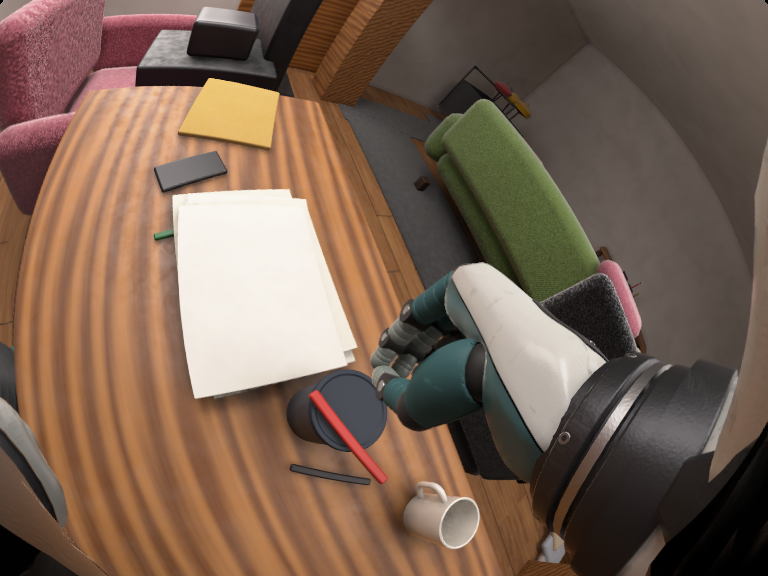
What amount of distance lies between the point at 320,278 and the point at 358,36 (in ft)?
7.489

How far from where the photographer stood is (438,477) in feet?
1.465

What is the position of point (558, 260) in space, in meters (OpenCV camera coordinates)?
(0.936, -0.148, 1.345)

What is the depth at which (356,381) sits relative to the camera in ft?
1.034

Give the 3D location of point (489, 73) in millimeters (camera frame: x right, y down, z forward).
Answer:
(1495, -3039, 3091)

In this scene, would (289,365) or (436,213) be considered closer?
(289,365)

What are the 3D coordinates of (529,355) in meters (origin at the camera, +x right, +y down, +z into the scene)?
(0.042, 0.019, 0.074)

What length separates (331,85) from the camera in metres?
2.039

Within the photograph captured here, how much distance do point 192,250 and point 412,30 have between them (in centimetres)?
340.6

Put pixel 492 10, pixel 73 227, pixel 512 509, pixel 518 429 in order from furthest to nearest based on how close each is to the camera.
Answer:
pixel 492 10, pixel 512 509, pixel 73 227, pixel 518 429

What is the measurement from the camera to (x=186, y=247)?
35.6cm

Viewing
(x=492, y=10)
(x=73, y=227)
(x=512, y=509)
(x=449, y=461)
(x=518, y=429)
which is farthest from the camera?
(x=492, y=10)

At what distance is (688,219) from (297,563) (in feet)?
15.447

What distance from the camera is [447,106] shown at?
123.17 inches

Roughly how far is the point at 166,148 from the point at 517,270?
5.521 ft

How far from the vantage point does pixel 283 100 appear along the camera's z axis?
2.198ft

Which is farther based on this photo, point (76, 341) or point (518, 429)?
point (76, 341)

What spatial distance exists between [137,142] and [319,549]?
79.4cm

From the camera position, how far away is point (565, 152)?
3442mm

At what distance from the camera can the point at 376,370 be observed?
17.9 centimetres

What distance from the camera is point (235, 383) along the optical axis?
0.325m

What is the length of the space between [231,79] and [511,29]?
3728 millimetres

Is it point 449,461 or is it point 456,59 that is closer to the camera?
point 449,461
